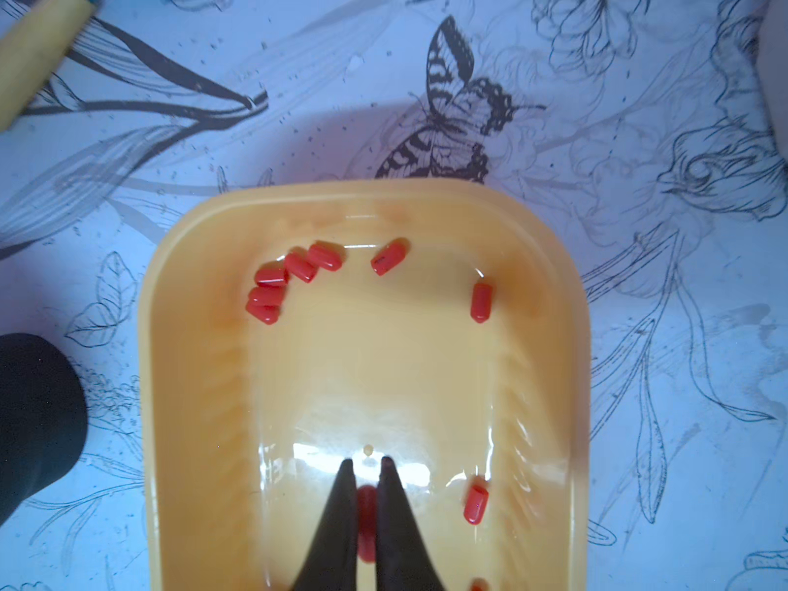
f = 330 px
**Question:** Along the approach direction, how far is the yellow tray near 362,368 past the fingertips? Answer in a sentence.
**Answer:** Along where the gripper points, the separation between its tips and the yellow tray near 362,368 is 0.085 metres.

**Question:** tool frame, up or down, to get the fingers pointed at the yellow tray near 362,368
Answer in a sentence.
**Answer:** To aim directly at the yellow tray near 362,368, the end effector must shift, in its own frame, down.

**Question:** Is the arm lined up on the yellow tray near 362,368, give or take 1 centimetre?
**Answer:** No.

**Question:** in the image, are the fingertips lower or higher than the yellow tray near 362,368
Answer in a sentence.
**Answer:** The fingertips are lower in the image.

